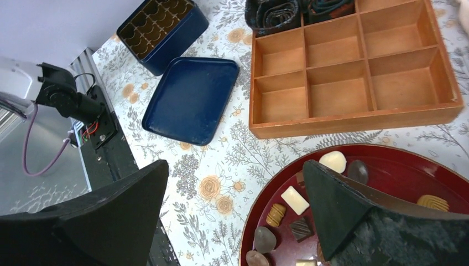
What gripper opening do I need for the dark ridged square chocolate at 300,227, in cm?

2.5

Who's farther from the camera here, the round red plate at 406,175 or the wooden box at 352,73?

wooden box

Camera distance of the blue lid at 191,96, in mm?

499

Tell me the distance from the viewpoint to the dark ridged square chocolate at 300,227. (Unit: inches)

12.3

